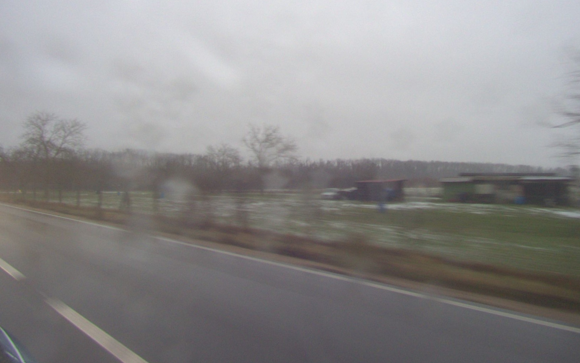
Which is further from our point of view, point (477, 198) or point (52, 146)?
point (52, 146)

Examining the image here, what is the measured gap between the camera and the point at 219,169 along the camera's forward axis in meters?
67.2

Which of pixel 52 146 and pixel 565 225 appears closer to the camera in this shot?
pixel 565 225

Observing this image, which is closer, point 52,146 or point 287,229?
point 287,229

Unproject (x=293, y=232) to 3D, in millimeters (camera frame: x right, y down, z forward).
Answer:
(190, 2256, 16546)

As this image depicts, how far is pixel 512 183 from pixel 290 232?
26061mm

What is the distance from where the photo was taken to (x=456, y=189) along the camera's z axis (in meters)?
36.0

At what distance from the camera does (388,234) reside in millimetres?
15658

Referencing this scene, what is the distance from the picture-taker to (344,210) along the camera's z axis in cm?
2992

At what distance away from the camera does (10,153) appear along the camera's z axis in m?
54.5

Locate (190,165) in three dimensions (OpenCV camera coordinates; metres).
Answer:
(-21.34, -3.41, 76.88)

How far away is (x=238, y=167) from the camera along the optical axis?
68066mm

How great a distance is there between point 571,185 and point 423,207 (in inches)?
535

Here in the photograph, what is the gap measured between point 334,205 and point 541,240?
22027 millimetres

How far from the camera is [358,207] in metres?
33.0

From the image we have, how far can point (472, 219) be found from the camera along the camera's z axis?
22.5 meters

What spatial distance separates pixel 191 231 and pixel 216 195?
1682 millimetres

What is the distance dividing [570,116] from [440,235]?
10.4 metres

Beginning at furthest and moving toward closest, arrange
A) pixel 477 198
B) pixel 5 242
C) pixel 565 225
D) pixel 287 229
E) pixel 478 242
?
pixel 477 198 → pixel 565 225 → pixel 287 229 → pixel 478 242 → pixel 5 242

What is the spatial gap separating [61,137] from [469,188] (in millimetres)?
54452

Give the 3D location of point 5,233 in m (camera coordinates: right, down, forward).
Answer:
(-7.98, 1.42, 10.24)

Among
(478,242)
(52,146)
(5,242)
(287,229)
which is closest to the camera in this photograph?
(5,242)

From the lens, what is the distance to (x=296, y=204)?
3637cm
